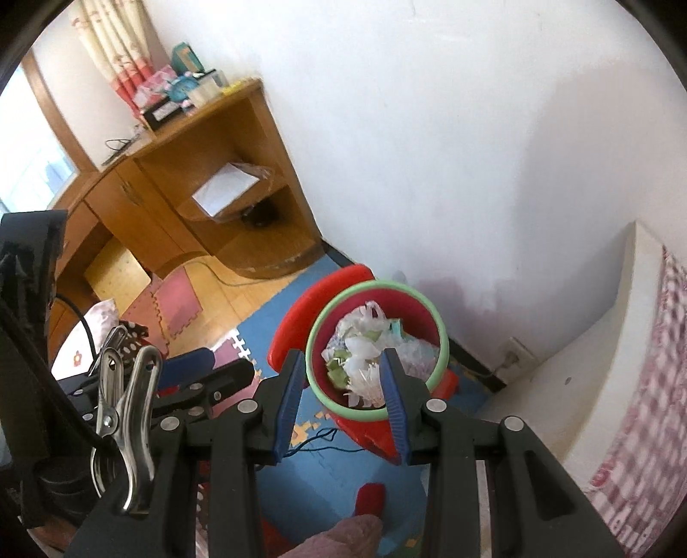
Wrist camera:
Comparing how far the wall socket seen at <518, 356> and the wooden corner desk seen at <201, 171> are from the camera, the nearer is the wall socket.
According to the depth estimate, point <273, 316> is 110.1 centimetres from the camera.
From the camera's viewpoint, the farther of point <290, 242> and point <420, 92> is point <290, 242>.
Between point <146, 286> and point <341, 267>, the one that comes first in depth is point <341, 267>.
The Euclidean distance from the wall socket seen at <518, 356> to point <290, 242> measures 97.4 centimetres.
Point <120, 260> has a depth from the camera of 133.5 centimetres.
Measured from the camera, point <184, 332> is 117.3 centimetres away.
